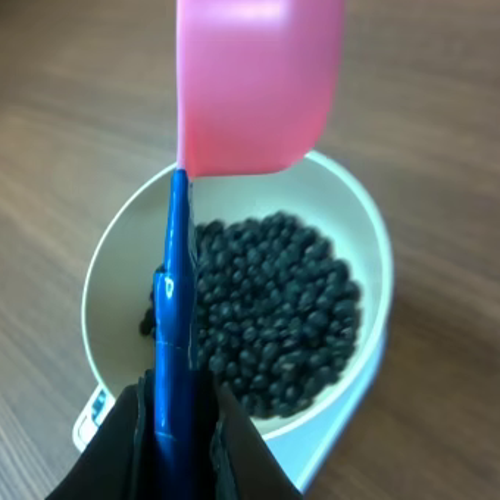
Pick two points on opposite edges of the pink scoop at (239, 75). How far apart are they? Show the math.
Real size ~ 3.8 cm
Endpoints: (178, 75), (337, 75)
Apparent size = 337 - 178 = 159 px
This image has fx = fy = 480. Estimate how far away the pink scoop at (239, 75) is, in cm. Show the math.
Distance from the camera = focal length * real size / apparent size = 480 * 3.8 / 159 = 11.5 cm
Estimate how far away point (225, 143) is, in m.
0.118
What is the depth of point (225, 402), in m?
0.082
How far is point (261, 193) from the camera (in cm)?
30.6
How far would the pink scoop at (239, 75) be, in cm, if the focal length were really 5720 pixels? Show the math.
Distance from the camera = focal length * real size / apparent size = 5720 * 3.8 / 159 = 136.7 cm
